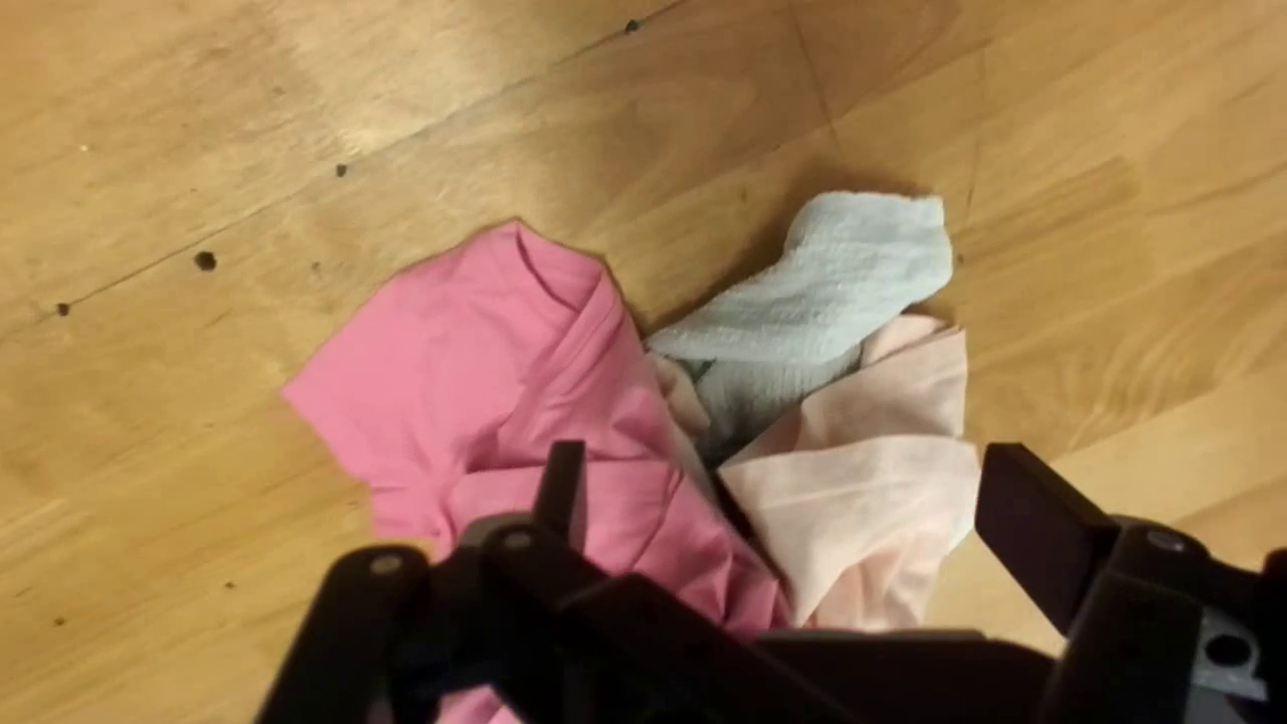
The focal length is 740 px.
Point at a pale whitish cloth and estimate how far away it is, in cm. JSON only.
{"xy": [766, 343], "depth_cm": 32.7}
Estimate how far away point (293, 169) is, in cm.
32.9
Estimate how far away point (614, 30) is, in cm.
32.2
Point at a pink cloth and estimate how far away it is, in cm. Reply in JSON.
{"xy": [485, 365], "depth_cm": 36.0}
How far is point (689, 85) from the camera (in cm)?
33.3
